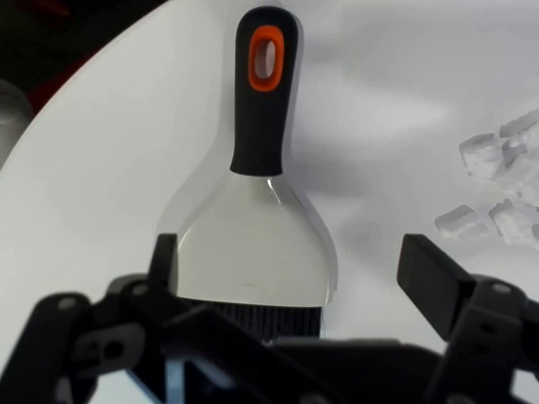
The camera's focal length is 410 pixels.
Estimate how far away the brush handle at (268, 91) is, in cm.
25.6
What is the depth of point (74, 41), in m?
1.057
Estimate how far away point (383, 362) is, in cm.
9.0
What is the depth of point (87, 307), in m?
0.107
